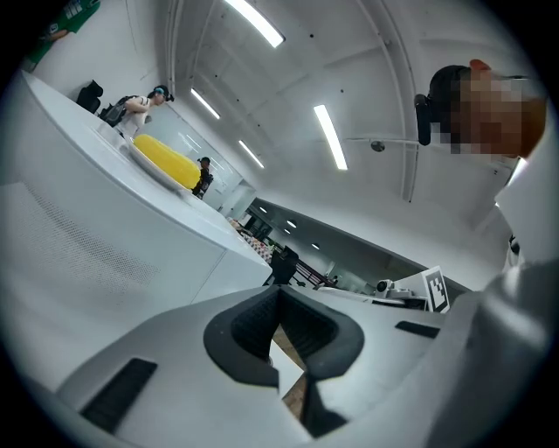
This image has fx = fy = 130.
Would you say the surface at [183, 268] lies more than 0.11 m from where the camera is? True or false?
True

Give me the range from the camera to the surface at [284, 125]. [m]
3.26 m

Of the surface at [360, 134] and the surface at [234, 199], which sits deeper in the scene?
The surface at [234, 199]

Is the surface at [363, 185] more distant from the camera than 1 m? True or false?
True

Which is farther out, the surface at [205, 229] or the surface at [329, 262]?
The surface at [329, 262]

